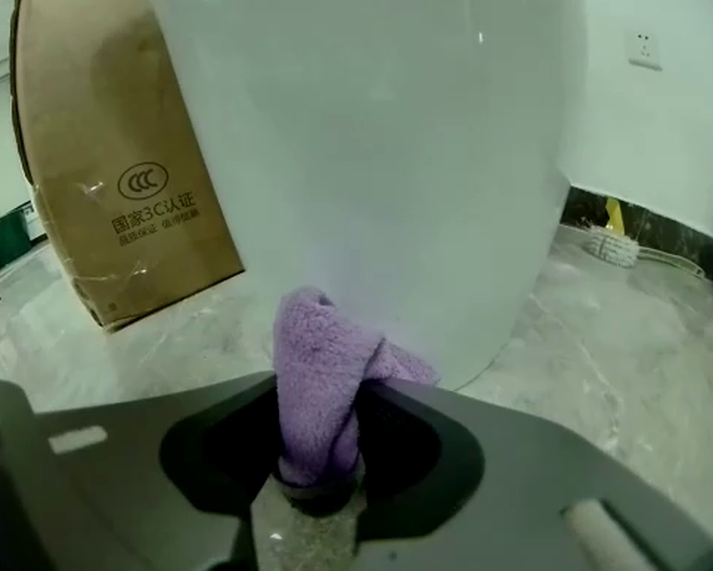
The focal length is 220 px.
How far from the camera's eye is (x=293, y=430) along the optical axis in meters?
0.08

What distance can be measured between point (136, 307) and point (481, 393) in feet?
1.30

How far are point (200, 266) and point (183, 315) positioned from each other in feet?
0.24

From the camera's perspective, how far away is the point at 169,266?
232 millimetres

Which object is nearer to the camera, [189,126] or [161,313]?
[189,126]

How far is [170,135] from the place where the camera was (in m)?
0.18

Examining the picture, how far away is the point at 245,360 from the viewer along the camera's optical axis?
0.20 m

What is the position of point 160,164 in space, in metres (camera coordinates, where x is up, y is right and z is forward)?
(0.144, -0.236, 0.184)

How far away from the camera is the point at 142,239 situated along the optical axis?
0.20 metres

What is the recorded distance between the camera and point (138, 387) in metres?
0.16

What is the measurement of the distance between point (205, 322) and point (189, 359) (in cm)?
5.3

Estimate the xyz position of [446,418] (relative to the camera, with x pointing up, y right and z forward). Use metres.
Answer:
(-0.040, 0.028, 0.062)

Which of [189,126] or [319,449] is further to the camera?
[189,126]

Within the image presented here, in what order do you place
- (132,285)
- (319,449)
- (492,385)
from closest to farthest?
(319,449) → (492,385) → (132,285)

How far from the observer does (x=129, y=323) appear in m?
0.21

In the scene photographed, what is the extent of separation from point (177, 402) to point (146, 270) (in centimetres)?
26.9

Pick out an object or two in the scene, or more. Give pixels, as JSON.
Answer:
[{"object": "purple cloth", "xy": [319, 369]}]

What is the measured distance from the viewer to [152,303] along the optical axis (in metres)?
0.23
